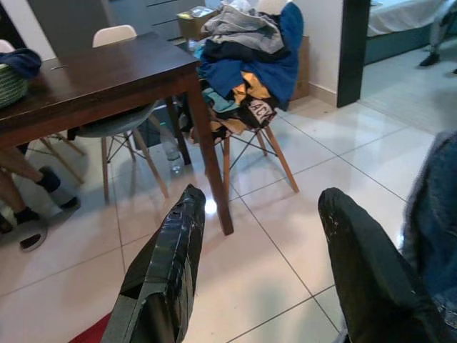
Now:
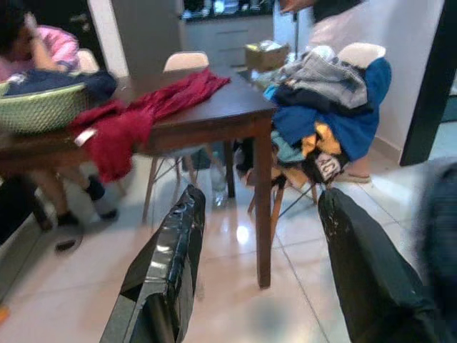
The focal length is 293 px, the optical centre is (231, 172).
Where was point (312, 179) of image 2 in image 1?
[249, 125]
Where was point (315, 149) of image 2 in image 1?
[246, 97]
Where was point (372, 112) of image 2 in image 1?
[290, 54]
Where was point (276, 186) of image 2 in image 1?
[219, 138]
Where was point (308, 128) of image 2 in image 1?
[236, 78]
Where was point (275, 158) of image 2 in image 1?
[213, 112]
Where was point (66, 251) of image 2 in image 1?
[33, 246]
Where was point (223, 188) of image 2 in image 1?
[178, 156]
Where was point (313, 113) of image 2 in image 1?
[238, 64]
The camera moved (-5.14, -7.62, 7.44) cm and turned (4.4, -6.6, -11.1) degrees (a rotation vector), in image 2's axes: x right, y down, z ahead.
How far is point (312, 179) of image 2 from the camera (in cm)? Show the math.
Same point in image 1: (249, 125)
Lens distortion: small
Without the rotation = (249, 125) rotated by (-4.4, 6.6, 11.1) degrees = (289, 155)
Shift in y = 155 − 179 = -24 px
Pixels from centre = 155 − 172 = -17 px
Depth = (focal length × move down − pixels from centre × move ahead) / shift = (293 × (-7.62) − (-17) × 7.44) / (-24) = (-2232.66 − (-126.48)) / (-24) = -2106.18 / (-24) = 87.8 cm
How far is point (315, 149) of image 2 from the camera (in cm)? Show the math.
Same point in image 1: (246, 97)
Lens distortion: small
Without the rotation = (246, 97) rotated by (-4.4, 6.6, 11.1) degrees = (292, 127)
Shift in x = 292 − 315 = -23 px
Pixels from centre = 292 − 231 = 61 px
Depth = (focal length × move right − pixels from centre × move ahead) / shift = (293 × (-5.14) − 61 × 7.44) / (-23) = (-1506.02 − 453.84) / (-23) = -1959.86 / (-23) = 85.2 cm
